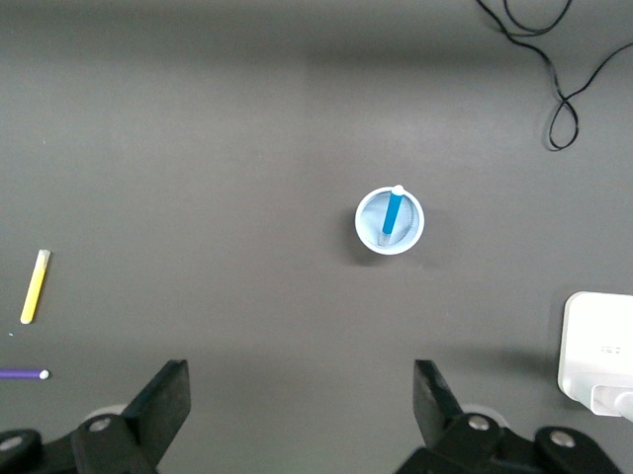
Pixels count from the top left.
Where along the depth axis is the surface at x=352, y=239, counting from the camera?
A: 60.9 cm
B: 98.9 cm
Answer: A
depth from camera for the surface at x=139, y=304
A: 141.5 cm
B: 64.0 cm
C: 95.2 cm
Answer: B
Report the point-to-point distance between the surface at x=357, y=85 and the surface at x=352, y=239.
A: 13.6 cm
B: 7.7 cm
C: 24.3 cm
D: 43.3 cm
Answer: C
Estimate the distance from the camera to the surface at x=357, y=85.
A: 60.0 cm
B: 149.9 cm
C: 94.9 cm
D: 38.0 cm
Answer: A
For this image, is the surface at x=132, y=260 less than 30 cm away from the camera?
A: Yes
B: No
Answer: B
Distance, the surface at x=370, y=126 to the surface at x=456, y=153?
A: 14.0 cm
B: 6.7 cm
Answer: A
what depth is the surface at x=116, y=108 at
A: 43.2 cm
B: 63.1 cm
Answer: B
